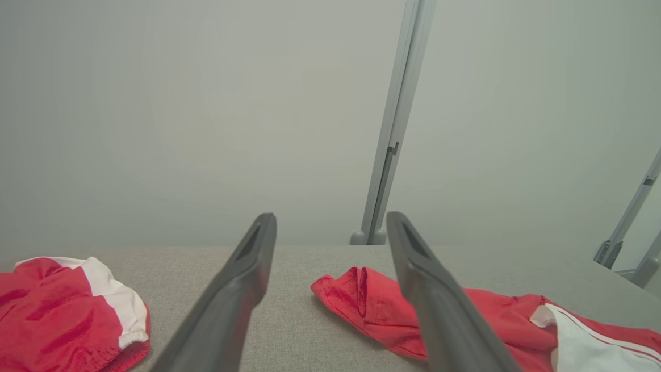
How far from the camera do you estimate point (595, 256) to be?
1.041 meters

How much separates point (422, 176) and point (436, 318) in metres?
0.763

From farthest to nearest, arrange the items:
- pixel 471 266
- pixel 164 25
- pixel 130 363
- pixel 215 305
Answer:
pixel 164 25, pixel 471 266, pixel 130 363, pixel 215 305

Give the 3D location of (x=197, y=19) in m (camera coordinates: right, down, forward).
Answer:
(-0.258, -0.322, 0.552)

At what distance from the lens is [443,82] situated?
27.52 inches

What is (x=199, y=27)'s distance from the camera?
558mm

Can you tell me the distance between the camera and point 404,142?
74.2 cm

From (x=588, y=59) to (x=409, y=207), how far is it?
2.086ft

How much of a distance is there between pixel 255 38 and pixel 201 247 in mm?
427

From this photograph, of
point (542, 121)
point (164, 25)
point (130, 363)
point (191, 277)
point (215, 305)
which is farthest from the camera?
point (542, 121)

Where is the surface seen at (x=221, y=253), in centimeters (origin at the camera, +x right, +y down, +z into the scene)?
(-16.9, 10.5, 42.9)

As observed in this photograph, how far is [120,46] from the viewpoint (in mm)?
542

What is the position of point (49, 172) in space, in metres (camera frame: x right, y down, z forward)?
(-0.606, -0.029, 0.592)

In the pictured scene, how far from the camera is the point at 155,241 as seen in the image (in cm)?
68.9

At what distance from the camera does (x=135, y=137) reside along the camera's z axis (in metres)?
0.603

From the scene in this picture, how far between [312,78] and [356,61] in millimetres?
107

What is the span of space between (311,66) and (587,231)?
45.52 inches

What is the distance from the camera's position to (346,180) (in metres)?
0.734

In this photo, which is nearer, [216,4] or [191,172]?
[216,4]

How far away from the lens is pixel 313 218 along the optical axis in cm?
75.6

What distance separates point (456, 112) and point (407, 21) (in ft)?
0.843

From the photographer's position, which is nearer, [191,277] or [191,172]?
[191,277]

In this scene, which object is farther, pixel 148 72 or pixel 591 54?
pixel 591 54
